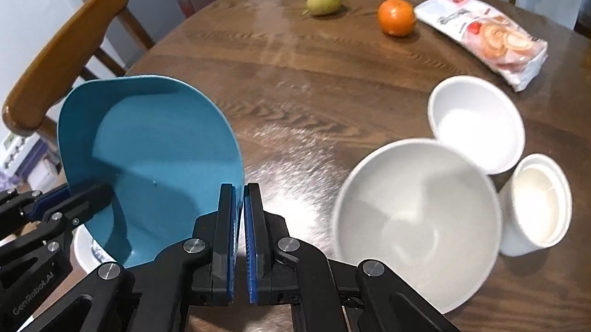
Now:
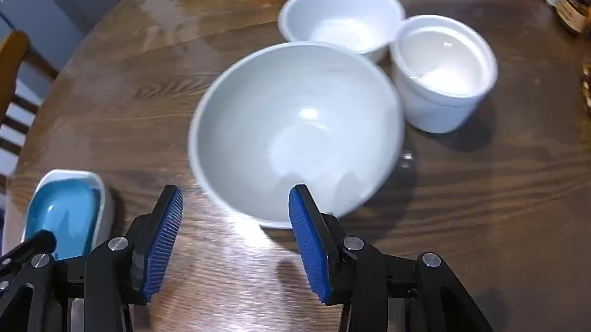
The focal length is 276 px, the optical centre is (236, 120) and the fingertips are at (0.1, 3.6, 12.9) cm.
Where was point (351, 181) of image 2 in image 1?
[442, 280]
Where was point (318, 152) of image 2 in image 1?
[422, 245]
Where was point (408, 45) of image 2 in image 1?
[520, 177]
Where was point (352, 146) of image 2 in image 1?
[451, 251]
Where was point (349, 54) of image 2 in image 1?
[480, 175]
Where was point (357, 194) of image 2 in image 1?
[444, 296]
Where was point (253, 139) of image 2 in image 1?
[374, 214]
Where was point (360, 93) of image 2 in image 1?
[476, 211]
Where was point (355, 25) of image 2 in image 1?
[479, 127]
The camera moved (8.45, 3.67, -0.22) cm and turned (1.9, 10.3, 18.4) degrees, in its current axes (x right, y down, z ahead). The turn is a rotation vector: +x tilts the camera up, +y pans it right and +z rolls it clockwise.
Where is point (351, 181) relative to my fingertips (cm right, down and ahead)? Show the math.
Same point in image 1: (442, 280)
Lens distortion: too large to triangulate
Depth ~ 16.5 cm
Right of the camera ~ 7.5 cm
Down from the camera ~ 4.0 cm
Offset = (right, down, depth) - fingertips = (7.5, 4.0, 16.5) - (0.1, 3.6, 12.9) = (7.4, 0.4, 3.6) cm
Between the fingers? no
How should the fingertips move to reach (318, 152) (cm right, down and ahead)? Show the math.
Same point in image 1: (422, 245)
Lens distortion: too large to triangulate
Depth ~ 20.1 cm
Right of the camera ~ 6.2 cm
Down from the camera ~ 2.4 cm
Offset = (right, down, depth) - fingertips = (6.2, 2.4, 20.1) - (0.1, 3.6, 12.9) = (6.1, -1.2, 7.2) cm
Between the fingers? no
